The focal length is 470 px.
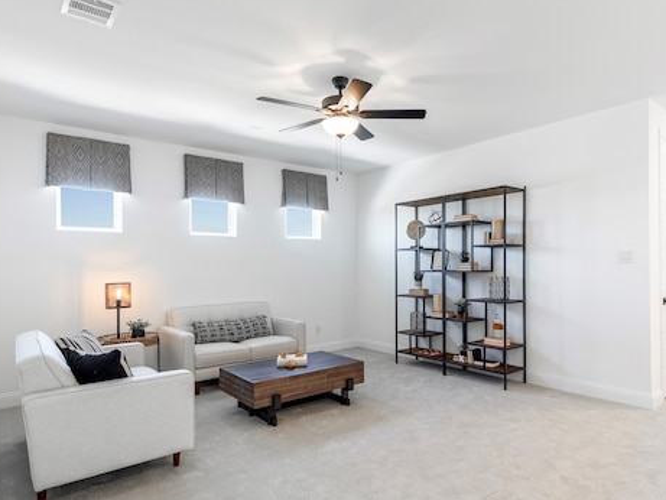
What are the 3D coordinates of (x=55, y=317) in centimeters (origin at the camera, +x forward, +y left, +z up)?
(488, 273, -67)

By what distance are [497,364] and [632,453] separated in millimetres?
1990

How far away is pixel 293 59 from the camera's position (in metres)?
3.33

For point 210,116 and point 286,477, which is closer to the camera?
point 286,477

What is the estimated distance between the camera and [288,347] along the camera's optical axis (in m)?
5.36

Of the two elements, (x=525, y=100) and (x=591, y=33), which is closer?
(x=591, y=33)

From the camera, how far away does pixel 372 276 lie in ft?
22.6

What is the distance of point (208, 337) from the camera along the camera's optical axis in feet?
17.4

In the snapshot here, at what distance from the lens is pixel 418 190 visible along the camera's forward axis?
244 inches

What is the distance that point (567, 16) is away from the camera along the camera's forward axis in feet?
8.73

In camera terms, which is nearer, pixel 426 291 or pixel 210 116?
pixel 210 116

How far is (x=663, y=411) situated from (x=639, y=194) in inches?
74.0

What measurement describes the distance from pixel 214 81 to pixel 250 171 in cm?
253

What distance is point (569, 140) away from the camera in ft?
14.7

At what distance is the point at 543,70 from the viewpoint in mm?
3391

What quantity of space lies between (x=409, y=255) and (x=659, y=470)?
397cm

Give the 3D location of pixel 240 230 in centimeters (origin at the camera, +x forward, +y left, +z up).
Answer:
(615, 117, 24)

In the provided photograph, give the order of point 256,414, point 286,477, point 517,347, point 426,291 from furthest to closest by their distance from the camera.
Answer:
point 426,291 > point 517,347 > point 256,414 > point 286,477

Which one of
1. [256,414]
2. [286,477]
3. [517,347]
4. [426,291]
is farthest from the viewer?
[426,291]

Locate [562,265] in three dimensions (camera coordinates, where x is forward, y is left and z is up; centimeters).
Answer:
(452, -230, -15)

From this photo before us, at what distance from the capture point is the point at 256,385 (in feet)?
12.0

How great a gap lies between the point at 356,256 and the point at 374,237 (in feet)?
1.68

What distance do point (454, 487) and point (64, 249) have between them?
14.3 feet
